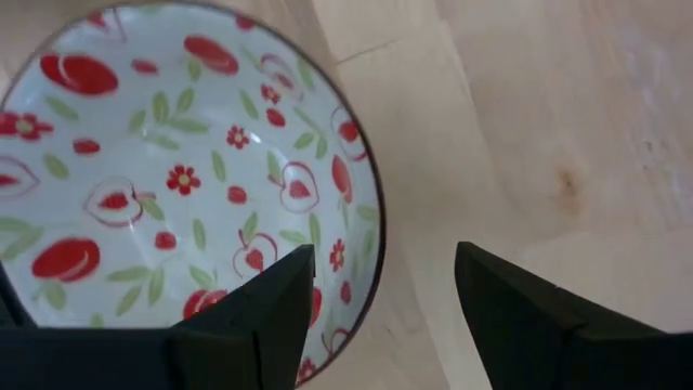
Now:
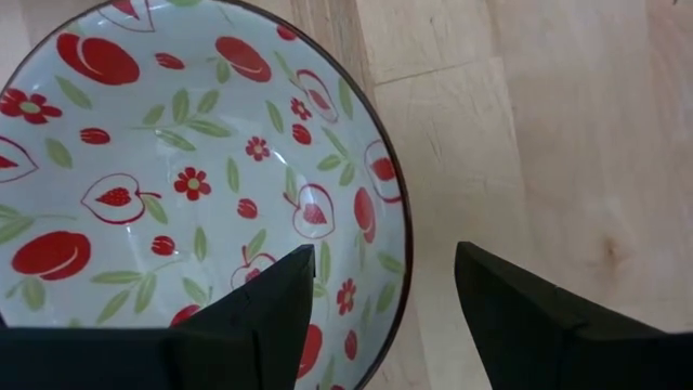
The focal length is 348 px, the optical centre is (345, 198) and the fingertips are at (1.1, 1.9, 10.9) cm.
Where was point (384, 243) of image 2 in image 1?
[360, 198]
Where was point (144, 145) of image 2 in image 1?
[132, 149]
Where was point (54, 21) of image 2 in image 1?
[32, 43]
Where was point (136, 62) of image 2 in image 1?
[114, 72]
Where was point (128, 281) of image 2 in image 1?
[138, 277]
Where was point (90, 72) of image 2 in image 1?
[73, 87]
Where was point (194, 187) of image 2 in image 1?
[185, 183]
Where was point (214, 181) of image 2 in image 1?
[203, 174]
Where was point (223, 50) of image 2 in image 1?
[192, 49]
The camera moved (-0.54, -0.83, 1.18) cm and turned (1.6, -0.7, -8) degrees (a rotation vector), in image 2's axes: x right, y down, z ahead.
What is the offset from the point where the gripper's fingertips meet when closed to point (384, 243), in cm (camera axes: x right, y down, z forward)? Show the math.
Same point in image 1: (360, 198)
Lens distortion: small
Corrected for the turn = (360, 198) rotated by (-1.6, 0.7, 8) degrees = (363, 210)
Shift in y = 210 - 243 = -33 px
Pixels from centre = 210 - 198 = 12 px
Depth = (focal length * move down - pixels from centre * move ahead) / shift = (348 * (-0.83) - 12 * 1.18) / (-33) = (-288.84 - 14.16) / (-33) = -303 / (-33) = 9.2 cm
Right of the camera = (x - centre x) * depth / focal length = (384 - 345) * 9.2 / 348 = 1.0 cm
Down from the camera = (y - centre y) * depth / focal length = (243 - 198) * 9.2 / 348 = 1.2 cm
From the fingertips = (right, down, depth) - fingertips = (1.0, 1.2, 9.2) - (1.1, 1.9, 10.9) = (-0.1, -0.7, -1.7) cm
Between the fingers? maybe
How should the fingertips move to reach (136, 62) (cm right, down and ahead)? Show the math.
Same point in image 1: (114, 72)
Lens distortion: small
Corrected for the turn = (114, 72) rotated by (-1.6, 0.7, 8) degrees = (141, 54)
Shift in y = 54 - 62 = -8 px, too small to triangulate
Estimated depth: about 9.3 cm
Right of the camera = (x - centre x) * depth / focal length = (136 - 345) * 9.3 / 348 = -5.6 cm
Down from the camera = (y - centre y) * depth / focal length = (62 - 198) * 9.3 / 348 = -3.6 cm
From the fingertips = (right, down, depth) - fingertips = (-5.6, -3.6, 9.3) - (1.1, 1.9, 10.9) = (-6.7, -5.5, -1.6) cm
Between the fingers? no
